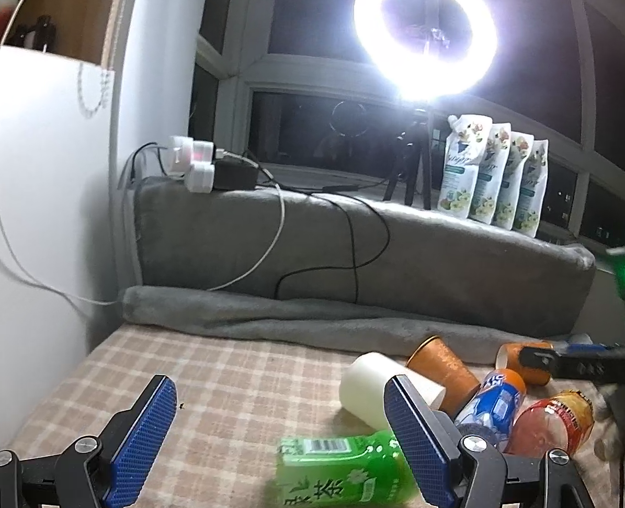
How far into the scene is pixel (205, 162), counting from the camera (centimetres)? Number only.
42.4
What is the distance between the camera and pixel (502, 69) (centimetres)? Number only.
103.6
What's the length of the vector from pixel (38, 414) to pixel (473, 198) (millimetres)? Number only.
808
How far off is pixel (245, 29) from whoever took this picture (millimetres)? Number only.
982
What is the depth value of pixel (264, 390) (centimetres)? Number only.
33.7
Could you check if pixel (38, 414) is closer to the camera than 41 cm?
yes
